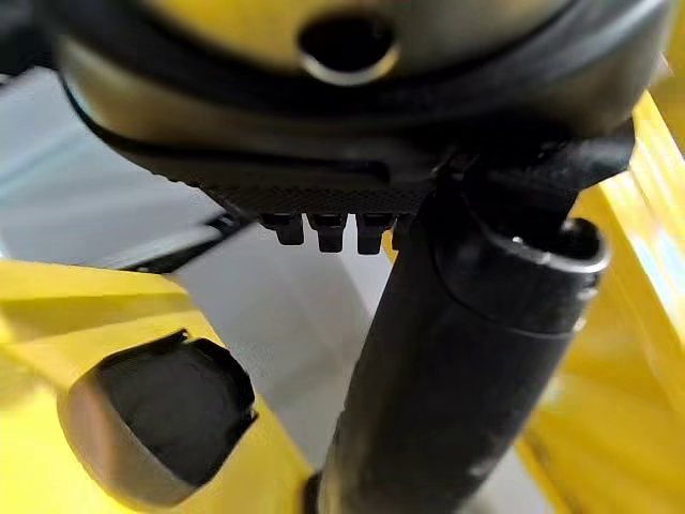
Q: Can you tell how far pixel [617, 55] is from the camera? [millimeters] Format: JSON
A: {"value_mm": 44}
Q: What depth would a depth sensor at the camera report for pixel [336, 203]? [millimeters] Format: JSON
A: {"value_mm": 84}
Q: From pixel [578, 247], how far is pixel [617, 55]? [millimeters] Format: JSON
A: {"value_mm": 33}
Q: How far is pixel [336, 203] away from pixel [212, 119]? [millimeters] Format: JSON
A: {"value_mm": 37}
